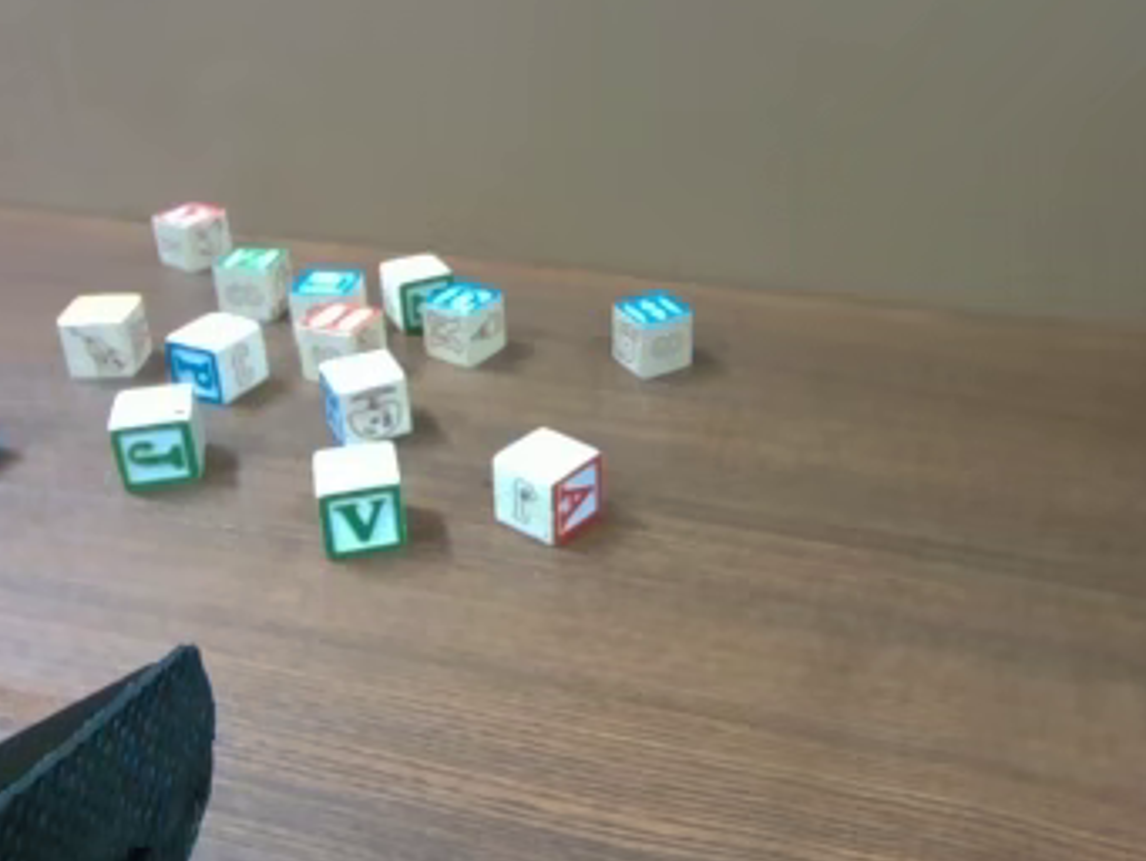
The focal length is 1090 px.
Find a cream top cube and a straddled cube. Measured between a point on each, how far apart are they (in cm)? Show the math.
Cream top cube: at (351, 469), depth: about 39.9 cm
Straddled cube: at (156, 435), depth: about 42.7 cm
Difference across the image: about 8.8 cm
Depth difference = 42.7 - 39.9 = 2.8 cm
Straight-line distance = sqrt(difference across the image^2 + depth difference^2) = sqrt(8.8^2 + 2.8^2) = 9.2 cm
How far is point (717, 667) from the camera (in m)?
0.35
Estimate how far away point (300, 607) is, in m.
0.37
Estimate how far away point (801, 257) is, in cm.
62.0
